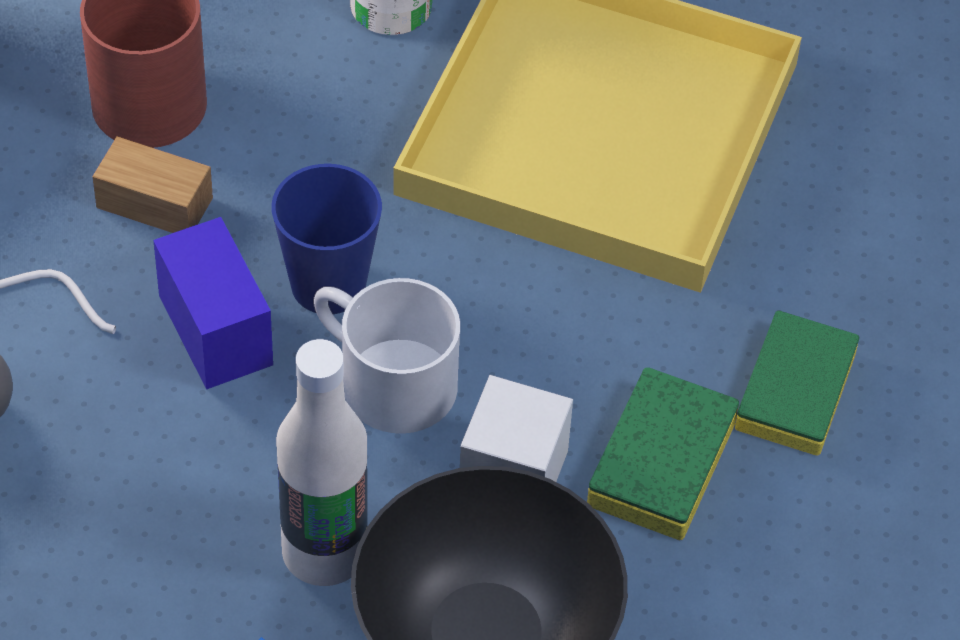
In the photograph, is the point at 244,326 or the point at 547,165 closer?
the point at 244,326

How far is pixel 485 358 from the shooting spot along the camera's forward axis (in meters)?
2.071

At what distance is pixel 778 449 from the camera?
203.2 centimetres

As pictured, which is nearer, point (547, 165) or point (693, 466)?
point (693, 466)

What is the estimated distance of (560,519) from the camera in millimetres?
1938

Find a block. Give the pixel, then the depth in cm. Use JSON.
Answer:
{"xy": [214, 302], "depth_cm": 201.0}

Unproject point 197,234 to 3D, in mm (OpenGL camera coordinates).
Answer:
(-206, 62, -2046)

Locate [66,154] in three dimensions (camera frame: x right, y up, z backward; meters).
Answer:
(-0.321, 0.128, -2.174)

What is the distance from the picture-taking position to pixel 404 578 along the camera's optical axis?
1.935 m

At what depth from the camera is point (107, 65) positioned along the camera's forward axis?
2.112 meters

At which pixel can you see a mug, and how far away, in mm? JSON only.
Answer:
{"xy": [396, 352], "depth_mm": 2067}

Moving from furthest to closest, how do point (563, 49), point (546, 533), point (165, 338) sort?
1. point (563, 49)
2. point (165, 338)
3. point (546, 533)

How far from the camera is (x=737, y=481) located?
2014 millimetres

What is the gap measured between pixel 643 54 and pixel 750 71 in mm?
87

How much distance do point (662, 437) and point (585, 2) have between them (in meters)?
0.445

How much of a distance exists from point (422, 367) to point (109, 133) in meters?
0.370

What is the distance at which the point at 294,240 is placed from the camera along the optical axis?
2.012 metres

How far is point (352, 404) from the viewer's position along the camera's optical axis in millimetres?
2031

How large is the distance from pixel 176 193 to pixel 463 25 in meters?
0.304
